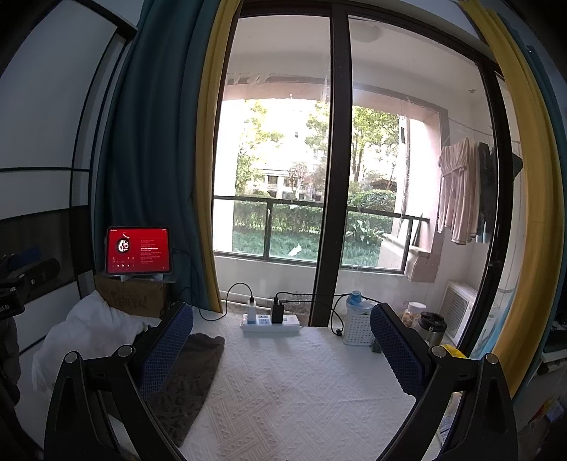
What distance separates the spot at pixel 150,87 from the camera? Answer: 21.7 in.
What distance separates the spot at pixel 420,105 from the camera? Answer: 60.7 in.
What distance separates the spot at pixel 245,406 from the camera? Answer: 14.6 in.
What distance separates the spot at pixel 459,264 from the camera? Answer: 71.4 in.
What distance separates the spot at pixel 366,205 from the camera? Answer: 80.4 in.
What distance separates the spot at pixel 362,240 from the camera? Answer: 84.6 in.
